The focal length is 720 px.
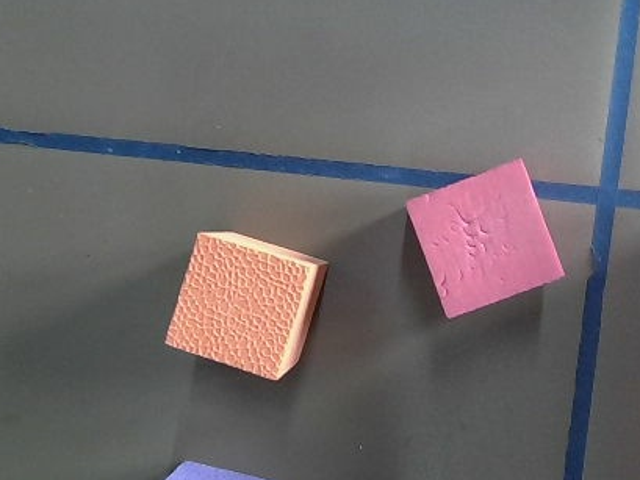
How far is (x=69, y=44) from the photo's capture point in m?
0.436

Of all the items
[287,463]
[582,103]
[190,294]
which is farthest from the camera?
[287,463]

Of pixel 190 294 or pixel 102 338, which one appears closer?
pixel 190 294

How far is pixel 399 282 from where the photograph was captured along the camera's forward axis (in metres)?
0.408

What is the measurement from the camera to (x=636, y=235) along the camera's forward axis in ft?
1.276

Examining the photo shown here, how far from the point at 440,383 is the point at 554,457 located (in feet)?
0.244

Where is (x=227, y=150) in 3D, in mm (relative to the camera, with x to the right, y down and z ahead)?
(-53, -52, 423)

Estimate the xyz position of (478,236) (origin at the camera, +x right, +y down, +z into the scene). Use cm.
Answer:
(7.6, -0.2, 34.5)

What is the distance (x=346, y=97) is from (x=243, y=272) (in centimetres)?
12.3

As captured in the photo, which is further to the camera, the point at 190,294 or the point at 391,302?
the point at 391,302

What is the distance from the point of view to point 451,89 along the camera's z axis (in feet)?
1.323

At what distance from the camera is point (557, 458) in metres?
0.396

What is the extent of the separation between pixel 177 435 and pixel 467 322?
0.181 meters

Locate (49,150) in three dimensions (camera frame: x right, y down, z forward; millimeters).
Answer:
(-161, -53, 439)

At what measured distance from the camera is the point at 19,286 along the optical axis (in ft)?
1.452

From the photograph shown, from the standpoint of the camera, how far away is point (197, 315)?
1.190ft

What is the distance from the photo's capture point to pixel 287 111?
1.369ft

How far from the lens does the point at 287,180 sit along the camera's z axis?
41.8cm

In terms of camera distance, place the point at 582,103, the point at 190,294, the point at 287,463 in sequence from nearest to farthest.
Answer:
1. the point at 190,294
2. the point at 582,103
3. the point at 287,463

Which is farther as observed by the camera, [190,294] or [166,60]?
[166,60]

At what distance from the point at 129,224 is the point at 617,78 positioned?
0.289m

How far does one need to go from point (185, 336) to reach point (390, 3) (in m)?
0.216

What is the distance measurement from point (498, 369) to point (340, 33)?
21.0 centimetres
